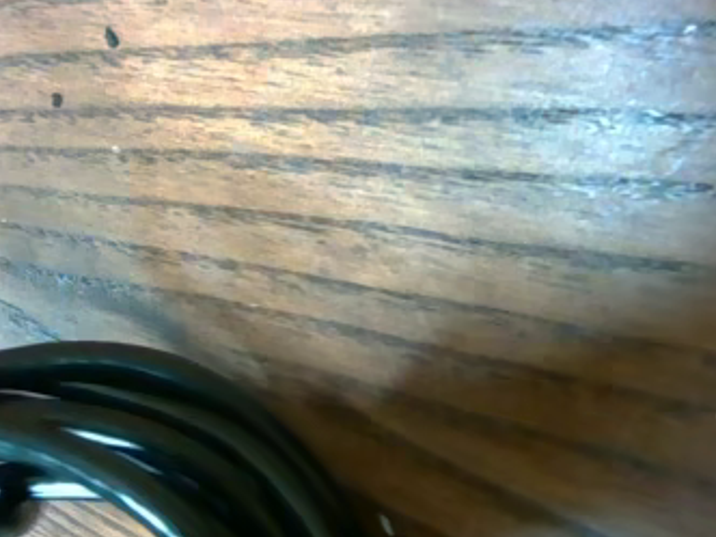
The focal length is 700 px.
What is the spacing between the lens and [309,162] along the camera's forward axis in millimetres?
84

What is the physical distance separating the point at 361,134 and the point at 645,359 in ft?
0.127

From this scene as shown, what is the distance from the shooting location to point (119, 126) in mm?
97

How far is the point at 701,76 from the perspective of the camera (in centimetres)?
6.3

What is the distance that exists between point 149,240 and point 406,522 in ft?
0.178

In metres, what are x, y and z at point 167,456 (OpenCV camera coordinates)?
(-0.023, 0.023, 0.083)

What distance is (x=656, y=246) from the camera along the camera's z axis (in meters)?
0.069

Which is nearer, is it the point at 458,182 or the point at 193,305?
the point at 458,182

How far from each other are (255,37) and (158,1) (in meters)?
0.015

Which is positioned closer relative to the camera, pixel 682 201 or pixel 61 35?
pixel 682 201

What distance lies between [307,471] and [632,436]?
3.8cm

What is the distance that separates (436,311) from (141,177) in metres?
0.046

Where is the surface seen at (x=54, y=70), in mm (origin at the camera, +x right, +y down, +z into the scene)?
(-43, -28, 99)

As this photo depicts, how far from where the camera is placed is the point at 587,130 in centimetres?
6.8

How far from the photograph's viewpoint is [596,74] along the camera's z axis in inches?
2.62

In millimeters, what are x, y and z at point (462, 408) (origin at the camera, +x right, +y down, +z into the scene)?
(13, 17, 85)

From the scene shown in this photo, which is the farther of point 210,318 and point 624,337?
point 210,318

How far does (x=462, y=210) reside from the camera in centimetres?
7.7

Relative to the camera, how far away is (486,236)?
3.00 inches

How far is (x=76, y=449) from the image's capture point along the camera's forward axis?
0.268 feet
